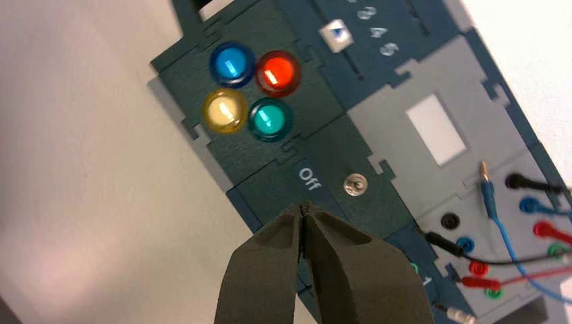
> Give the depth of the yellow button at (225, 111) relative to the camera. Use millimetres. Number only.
203
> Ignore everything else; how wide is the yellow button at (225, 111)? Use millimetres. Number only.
31
